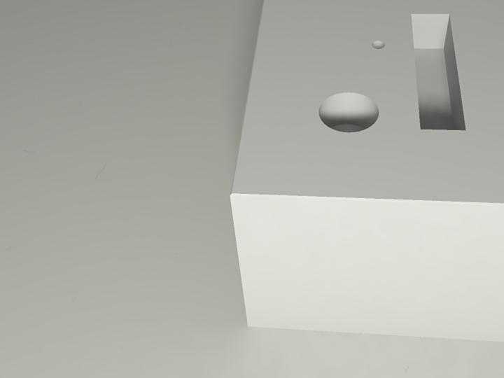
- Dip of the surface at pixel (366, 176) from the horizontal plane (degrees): 0 degrees
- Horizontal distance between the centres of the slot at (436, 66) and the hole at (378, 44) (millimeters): 23 mm
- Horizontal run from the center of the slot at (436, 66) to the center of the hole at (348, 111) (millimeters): 38 mm
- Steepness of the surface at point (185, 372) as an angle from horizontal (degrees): 0 degrees
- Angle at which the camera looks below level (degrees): 48 degrees
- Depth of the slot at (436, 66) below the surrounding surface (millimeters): 16 mm
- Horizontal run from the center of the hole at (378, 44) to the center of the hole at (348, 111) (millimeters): 37 mm
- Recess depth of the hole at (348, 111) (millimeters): 14 mm
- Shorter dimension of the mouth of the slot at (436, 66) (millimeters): 14 mm
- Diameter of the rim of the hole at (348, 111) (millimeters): 19 mm
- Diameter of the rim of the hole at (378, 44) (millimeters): 5 mm
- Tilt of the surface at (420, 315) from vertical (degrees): 0 degrees
